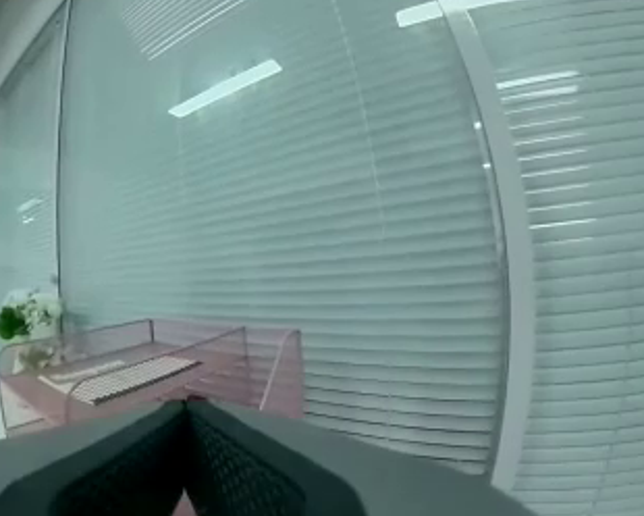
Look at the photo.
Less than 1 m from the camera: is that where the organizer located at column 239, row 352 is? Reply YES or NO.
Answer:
YES
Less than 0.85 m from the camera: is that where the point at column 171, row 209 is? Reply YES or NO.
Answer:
YES
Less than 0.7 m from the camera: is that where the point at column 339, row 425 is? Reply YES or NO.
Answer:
YES
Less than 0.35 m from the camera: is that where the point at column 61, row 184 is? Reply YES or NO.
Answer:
NO
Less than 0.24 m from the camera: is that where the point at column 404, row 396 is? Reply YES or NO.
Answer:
NO
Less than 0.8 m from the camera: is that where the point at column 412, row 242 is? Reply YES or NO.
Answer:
YES
